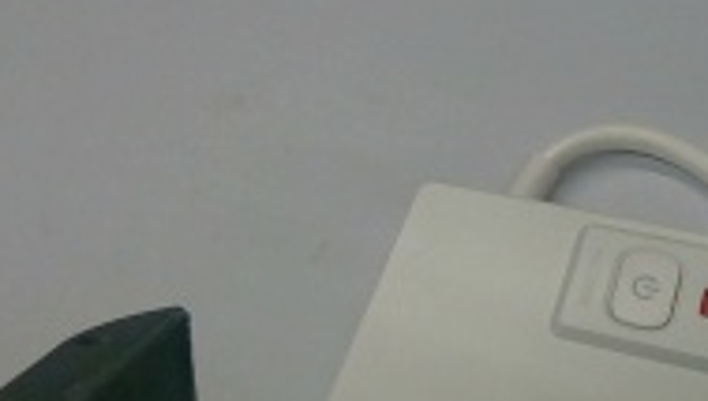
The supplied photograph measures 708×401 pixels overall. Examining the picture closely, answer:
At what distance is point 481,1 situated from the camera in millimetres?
267

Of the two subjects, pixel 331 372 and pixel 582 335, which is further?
pixel 331 372

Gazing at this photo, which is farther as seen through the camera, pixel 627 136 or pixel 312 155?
pixel 312 155

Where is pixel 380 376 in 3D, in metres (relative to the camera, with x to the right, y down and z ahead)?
(0.006, 0.038, 0.177)

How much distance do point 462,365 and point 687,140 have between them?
96 mm

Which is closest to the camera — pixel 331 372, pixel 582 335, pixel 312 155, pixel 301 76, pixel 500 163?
pixel 582 335

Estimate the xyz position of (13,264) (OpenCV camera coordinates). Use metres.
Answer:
(-0.098, 0.020, 0.261)

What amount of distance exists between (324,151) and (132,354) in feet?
0.56

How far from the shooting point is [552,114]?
0.23m

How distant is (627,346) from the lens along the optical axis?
0.530 ft

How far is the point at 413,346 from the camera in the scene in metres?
0.18

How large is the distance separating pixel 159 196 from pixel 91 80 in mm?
62

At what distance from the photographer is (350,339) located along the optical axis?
21.2 centimetres

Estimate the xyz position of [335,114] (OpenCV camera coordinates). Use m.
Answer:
(-0.004, -0.026, 0.258)

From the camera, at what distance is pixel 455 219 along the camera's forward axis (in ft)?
0.64

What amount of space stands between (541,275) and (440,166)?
6.5 centimetres

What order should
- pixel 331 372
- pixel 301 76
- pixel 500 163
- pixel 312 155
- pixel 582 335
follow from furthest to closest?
pixel 301 76 → pixel 312 155 → pixel 500 163 → pixel 331 372 → pixel 582 335

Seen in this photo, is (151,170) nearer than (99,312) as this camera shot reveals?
No

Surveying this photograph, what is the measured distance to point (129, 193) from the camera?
0.26 metres

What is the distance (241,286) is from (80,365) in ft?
0.49

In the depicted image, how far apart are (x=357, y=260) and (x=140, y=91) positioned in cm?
10.7

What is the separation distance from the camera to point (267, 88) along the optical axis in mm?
273

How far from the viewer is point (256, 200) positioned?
0.25 meters
